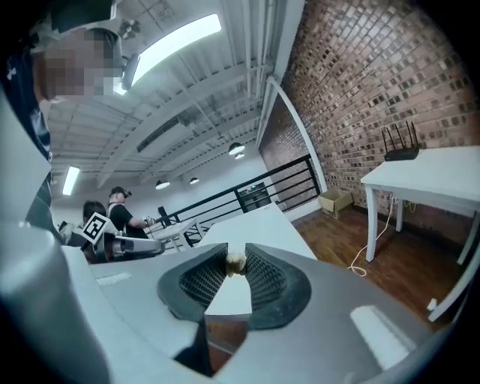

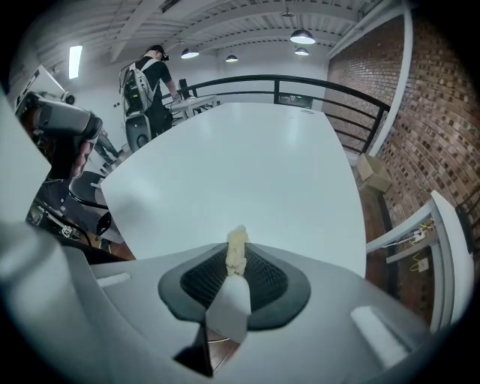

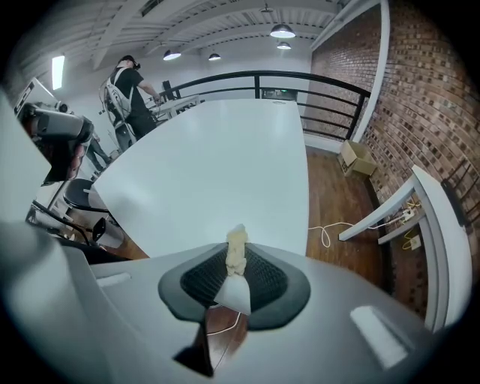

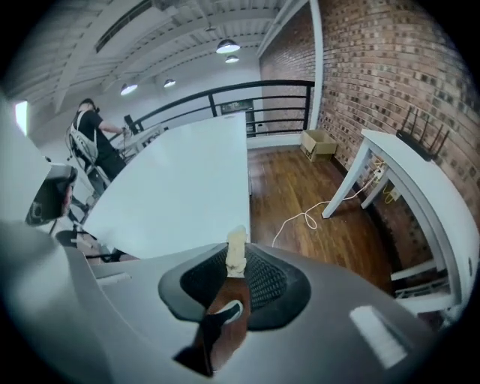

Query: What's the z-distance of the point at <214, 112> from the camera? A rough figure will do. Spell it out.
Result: one hundred forty-four centimetres
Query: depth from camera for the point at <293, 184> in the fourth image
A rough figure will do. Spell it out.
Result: one hundred eleven centimetres
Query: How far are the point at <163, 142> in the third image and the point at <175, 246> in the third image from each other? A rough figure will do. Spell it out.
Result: thirty-two centimetres
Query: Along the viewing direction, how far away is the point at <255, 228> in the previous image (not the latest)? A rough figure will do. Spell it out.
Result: twelve centimetres
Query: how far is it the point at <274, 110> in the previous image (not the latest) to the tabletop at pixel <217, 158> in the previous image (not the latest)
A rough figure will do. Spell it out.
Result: thirty-four centimetres
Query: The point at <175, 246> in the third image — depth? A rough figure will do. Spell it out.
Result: eleven centimetres
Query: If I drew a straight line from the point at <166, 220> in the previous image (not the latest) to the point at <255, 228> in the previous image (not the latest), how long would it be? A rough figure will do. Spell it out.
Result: eleven centimetres
